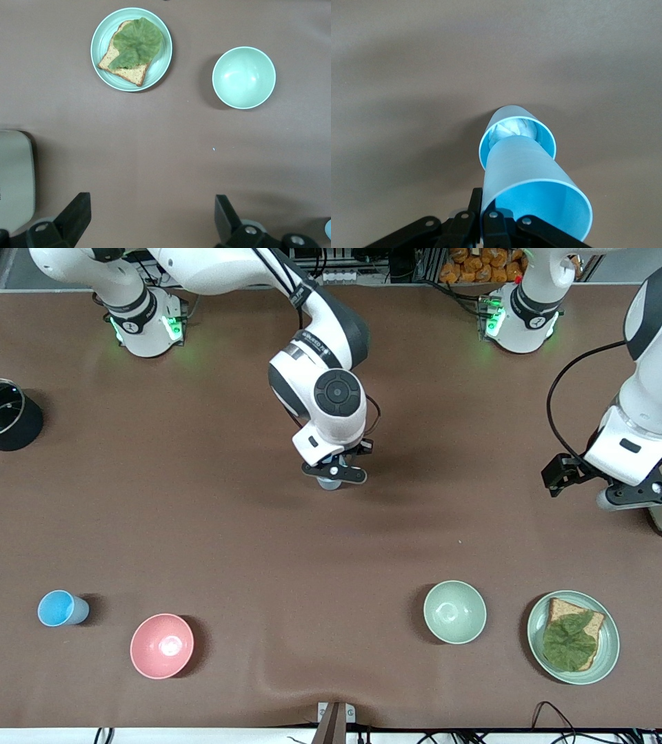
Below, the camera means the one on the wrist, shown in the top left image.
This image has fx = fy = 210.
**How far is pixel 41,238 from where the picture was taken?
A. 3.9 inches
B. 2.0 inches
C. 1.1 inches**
A.

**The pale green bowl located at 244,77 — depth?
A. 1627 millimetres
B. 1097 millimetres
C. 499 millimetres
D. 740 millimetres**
C.

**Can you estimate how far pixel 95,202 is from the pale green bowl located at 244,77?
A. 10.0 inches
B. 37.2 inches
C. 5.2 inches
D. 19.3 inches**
D.

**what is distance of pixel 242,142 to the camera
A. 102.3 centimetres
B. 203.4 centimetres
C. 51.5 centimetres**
C.

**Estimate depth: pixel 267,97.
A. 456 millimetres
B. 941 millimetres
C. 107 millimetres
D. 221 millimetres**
A.

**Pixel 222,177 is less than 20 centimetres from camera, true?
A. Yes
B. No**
B.

